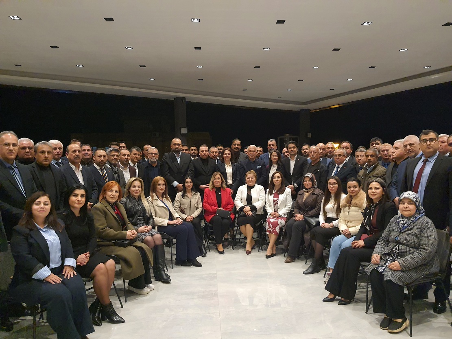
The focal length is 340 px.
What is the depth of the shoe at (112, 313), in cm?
312.4
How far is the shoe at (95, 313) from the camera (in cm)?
313.0
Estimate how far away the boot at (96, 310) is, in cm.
313.0
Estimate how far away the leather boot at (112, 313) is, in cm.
312.4
